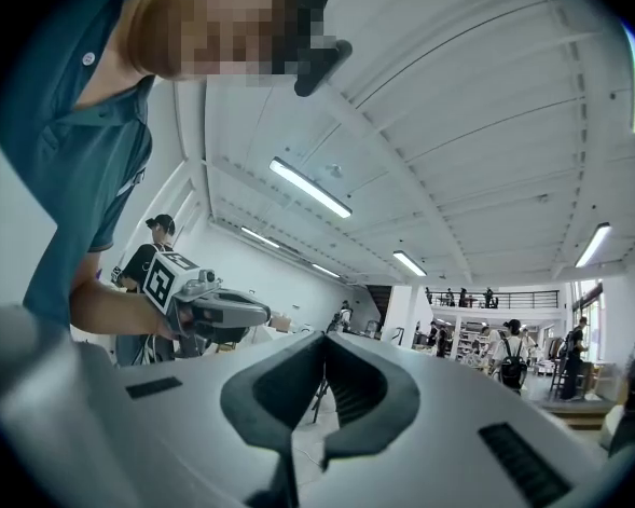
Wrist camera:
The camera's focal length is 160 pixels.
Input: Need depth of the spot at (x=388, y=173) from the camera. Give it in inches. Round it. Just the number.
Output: 62
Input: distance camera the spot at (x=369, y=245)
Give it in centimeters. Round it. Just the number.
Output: 343
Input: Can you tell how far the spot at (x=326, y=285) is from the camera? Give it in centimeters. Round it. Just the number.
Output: 587
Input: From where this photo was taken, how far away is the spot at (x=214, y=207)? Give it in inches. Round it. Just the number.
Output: 145
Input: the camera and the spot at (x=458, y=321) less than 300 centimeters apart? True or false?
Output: False
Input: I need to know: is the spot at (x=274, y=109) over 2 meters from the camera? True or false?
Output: False
